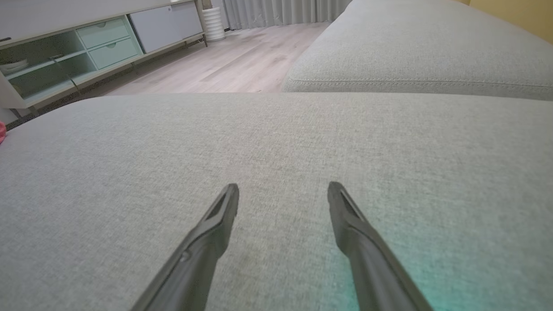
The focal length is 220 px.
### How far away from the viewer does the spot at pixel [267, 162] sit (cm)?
15.6

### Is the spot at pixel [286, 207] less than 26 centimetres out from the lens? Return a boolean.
True

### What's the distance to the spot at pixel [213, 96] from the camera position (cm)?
31.2

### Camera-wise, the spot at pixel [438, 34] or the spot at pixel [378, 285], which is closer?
spot at pixel [378, 285]

